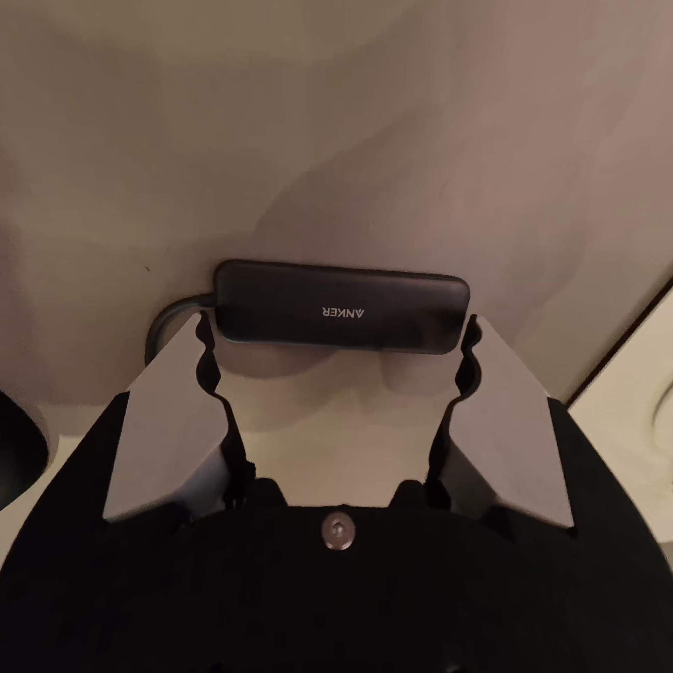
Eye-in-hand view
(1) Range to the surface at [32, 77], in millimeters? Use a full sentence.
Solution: The range from the camera to the surface at [32, 77] is 107 millimeters.
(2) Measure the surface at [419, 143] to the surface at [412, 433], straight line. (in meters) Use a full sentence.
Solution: The surface at [419, 143] and the surface at [412, 433] sit about 0.153 meters from each other.
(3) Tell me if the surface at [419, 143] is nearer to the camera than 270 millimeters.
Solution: Yes
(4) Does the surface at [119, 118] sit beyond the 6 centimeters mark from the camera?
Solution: Yes
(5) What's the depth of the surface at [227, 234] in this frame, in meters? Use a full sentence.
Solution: In this image, the depth of the surface at [227, 234] is roughly 0.131 meters.
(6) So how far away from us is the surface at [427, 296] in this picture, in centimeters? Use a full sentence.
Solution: The surface at [427, 296] is at a depth of 13.1 centimeters.
